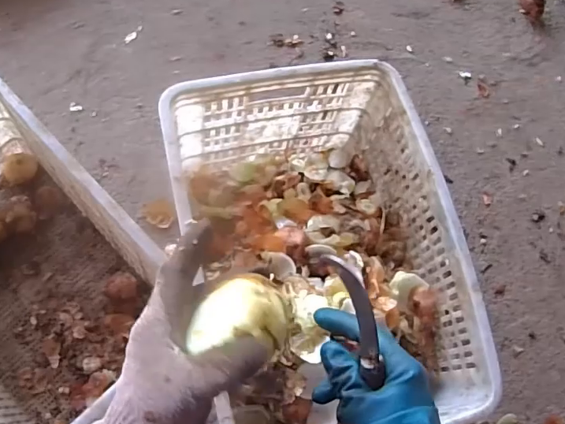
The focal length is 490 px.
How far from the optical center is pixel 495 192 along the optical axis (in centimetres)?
98.9

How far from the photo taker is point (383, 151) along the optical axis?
0.78 meters

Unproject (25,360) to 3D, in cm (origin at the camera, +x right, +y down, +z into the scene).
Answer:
(-43.4, 25.2, 71.6)

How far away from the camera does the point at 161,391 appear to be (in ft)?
0.86

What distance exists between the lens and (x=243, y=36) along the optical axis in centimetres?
104.3

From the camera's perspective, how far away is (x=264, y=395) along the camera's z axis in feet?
1.95

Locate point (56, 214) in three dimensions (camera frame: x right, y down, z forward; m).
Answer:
(-0.408, 0.001, 0.816)

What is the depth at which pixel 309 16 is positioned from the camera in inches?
42.77

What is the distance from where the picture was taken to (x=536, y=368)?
861mm

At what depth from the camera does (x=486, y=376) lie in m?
0.56

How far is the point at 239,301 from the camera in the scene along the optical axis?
0.30 metres
